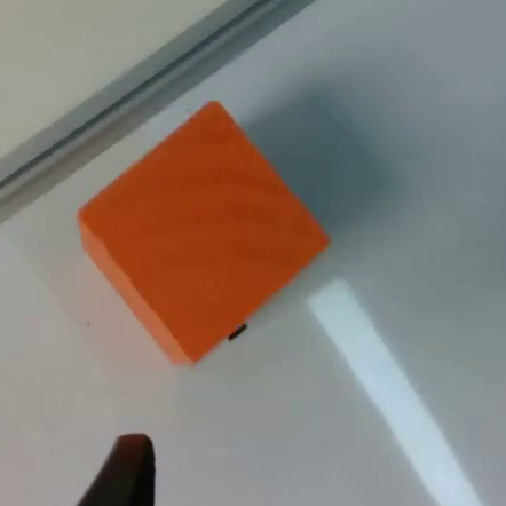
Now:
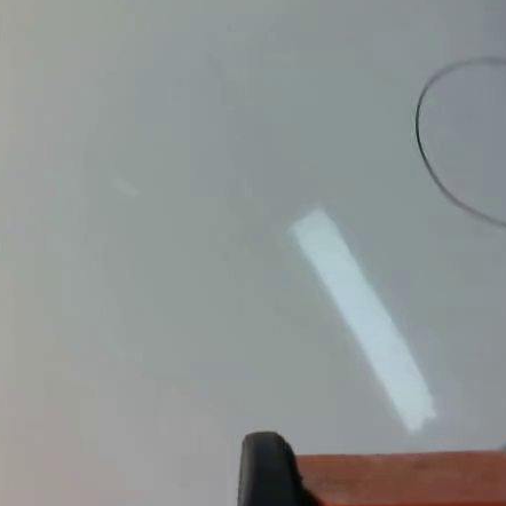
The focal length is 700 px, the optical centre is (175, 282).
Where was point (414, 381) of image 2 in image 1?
out of view
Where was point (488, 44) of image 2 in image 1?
out of view
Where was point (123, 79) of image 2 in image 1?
[205, 502]
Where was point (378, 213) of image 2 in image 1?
out of view
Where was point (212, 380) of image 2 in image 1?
out of view
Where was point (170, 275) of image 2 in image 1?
out of view
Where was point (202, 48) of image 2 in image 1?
[317, 446]
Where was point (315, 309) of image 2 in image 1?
out of view
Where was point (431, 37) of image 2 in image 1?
out of view
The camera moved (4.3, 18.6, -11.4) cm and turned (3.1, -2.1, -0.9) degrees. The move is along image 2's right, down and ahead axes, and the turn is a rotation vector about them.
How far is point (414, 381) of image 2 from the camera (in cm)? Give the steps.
Same point in image 1: out of view, so can't triangulate
Estimated depth ≈ 33.2 cm
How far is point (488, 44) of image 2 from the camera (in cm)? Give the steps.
Same point in image 1: out of view, so can't triangulate
Estimated depth ≈ 36.0 cm
